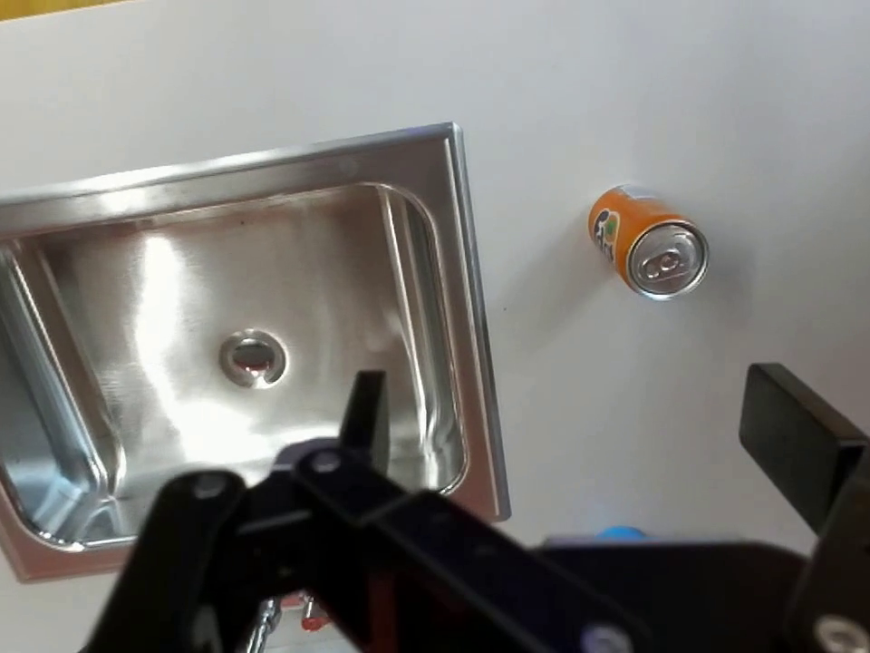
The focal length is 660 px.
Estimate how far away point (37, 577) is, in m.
0.639
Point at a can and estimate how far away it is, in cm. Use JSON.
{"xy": [650, 241], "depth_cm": 42.0}
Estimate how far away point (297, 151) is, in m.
0.493
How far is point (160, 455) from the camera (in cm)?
70.0
